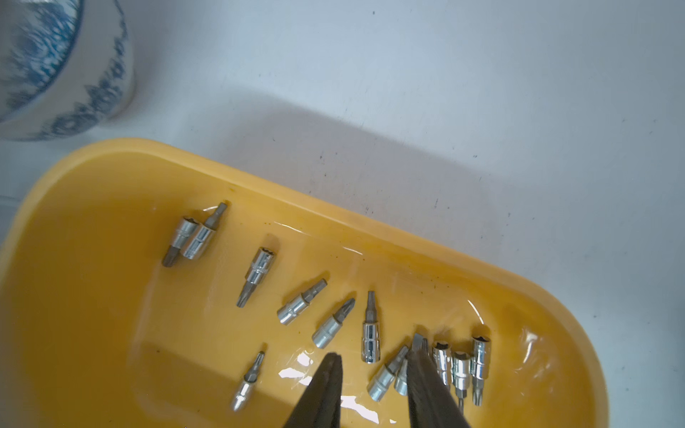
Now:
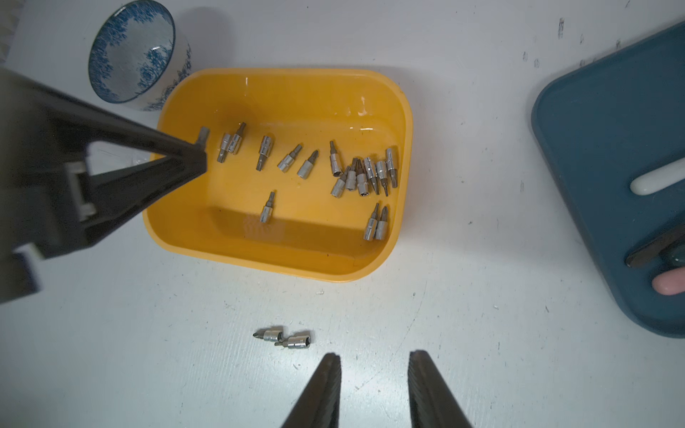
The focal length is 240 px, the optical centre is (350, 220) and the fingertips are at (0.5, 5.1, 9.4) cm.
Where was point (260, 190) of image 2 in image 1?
[237, 337]
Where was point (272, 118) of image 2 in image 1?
[279, 216]
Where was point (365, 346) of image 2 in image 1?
out of view
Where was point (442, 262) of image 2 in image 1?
out of view
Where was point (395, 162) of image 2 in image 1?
[484, 367]
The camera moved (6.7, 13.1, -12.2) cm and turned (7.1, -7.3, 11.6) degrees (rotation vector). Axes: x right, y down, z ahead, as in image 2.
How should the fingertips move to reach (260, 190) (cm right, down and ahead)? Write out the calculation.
Match in image 1: (237, 337)
Lens distortion: small
Corrected for the turn = (237, 337) rotated by (-7.1, 7.3, -11.6) degrees = (294, 388)
Shift in y = 388 - 190 = 198 px
Pixels from centre = 388 - 220 = 168 px
Depth = (focal length × move down - pixels from centre × move ahead) / shift = (240 × 13.1 - 168 × (-12.2)) / 198 = (3144 - (-2049.6)) / 198 = 5193.6 / 198 = 26.2 cm
Right of the camera ≈ -9.9 cm
Down from the camera ≈ -3.0 cm
From the fingertips = (right, down, depth) - fingertips = (-9.9, -3.0, 26.2) - (0.5, 5.1, 9.4) = (-10.4, -8.1, 16.8) cm
Would the fingertips close on that exact spot? no
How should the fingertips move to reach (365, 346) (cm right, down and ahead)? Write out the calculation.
Match in image 1: out of view, so can't triangulate
Depth by eye ≈ 23.2 cm
Right of the camera ≈ 1.4 cm
Down from the camera ≈ 11.4 cm
From the fingertips = (right, down, depth) - fingertips = (1.4, 11.4, 23.2) - (0.5, 5.1, 9.4) = (0.9, 6.3, 13.8) cm
Would the fingertips close on that exact spot? no
